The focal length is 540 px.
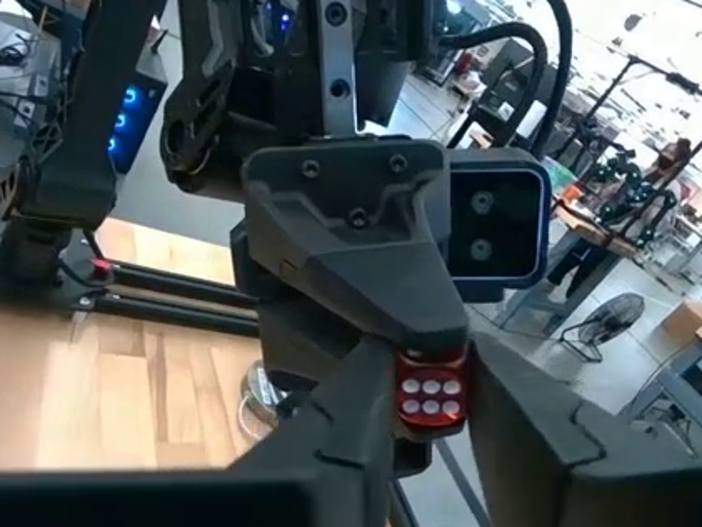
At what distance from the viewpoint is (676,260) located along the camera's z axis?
4.102 meters

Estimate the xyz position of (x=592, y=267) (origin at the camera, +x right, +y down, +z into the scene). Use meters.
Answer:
(1.627, 0.027, 3.541)

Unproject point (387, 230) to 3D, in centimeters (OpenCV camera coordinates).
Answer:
(1.1, -0.9, 15.1)

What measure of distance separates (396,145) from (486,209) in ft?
0.157

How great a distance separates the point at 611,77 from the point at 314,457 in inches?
197.88

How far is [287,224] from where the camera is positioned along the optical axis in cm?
15.1

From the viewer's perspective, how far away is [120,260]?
2.161 feet

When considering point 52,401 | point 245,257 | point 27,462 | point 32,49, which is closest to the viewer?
point 245,257

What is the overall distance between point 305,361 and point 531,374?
90mm

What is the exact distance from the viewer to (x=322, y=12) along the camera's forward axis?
16.7 centimetres

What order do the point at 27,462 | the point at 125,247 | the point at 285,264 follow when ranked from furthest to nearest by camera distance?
1. the point at 125,247
2. the point at 27,462
3. the point at 285,264

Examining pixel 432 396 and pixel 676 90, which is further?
pixel 676 90

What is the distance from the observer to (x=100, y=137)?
49.3cm

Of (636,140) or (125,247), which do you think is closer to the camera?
(125,247)

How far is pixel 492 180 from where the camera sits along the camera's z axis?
0.638ft

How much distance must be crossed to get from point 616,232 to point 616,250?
5.99 inches

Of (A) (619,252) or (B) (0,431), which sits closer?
(B) (0,431)

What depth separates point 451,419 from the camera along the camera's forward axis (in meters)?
0.108

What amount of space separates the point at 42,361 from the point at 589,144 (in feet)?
12.817

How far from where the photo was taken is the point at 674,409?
283.0 cm

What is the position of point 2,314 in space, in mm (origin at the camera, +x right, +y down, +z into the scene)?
(-333, 49, 537)

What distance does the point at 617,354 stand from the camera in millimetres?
3780

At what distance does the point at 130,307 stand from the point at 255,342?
0.523 feet
